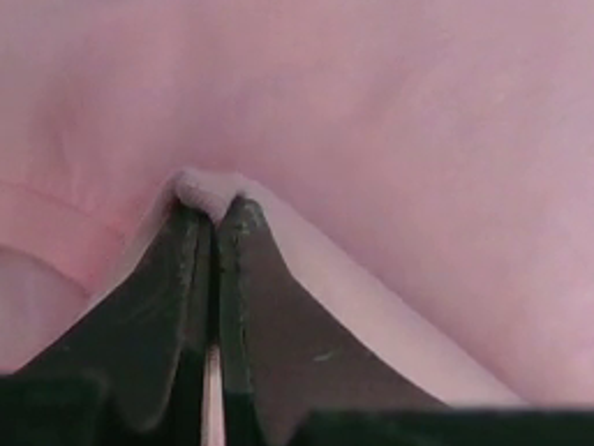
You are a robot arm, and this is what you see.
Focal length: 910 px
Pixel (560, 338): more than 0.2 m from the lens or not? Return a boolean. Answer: True
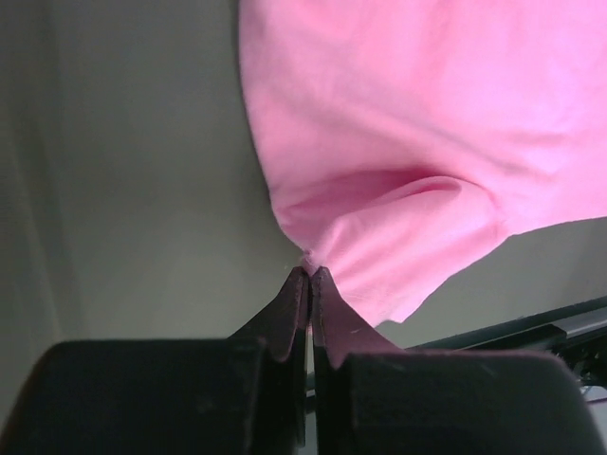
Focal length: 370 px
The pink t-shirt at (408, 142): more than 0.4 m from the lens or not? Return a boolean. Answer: False
